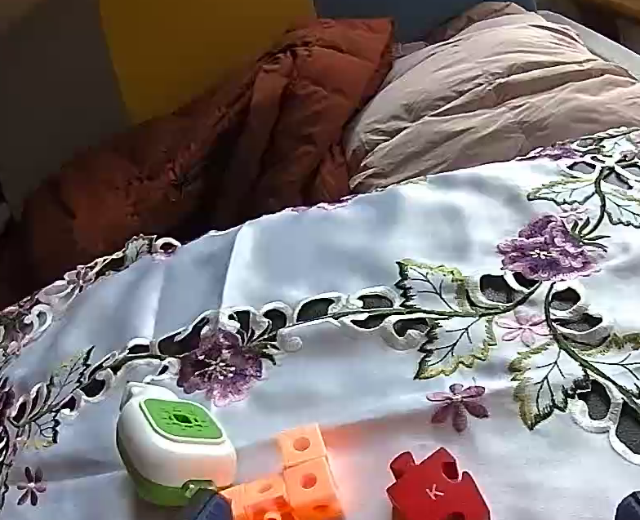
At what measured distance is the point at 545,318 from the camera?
24.4 cm

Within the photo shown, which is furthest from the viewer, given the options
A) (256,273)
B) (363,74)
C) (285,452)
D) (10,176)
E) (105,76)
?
(10,176)

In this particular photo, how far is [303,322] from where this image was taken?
0.981ft

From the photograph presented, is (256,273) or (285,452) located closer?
(285,452)

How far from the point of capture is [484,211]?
0.331 metres

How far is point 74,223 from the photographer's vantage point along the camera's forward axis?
0.643 meters

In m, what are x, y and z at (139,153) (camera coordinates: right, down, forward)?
(-0.289, -0.174, 0.750)

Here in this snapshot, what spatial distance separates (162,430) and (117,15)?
86.4 cm

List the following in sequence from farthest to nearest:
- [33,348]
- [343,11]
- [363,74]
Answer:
[343,11] > [363,74] > [33,348]

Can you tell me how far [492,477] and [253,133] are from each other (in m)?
0.499

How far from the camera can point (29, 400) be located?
332mm

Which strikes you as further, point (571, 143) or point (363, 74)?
point (363, 74)

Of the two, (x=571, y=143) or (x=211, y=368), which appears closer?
(x=211, y=368)

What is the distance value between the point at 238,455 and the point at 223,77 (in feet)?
2.424

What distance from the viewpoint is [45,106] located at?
875 millimetres

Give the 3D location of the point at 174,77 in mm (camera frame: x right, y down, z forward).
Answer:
(-269, -331, 836)

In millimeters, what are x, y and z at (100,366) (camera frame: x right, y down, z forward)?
(-158, 67, 325)

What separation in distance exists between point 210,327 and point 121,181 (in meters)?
0.485

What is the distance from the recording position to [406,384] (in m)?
0.239

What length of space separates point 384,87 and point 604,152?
34.0 cm

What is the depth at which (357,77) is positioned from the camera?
607 mm

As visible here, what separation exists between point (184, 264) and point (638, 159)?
368mm

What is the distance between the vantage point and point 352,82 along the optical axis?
602 millimetres
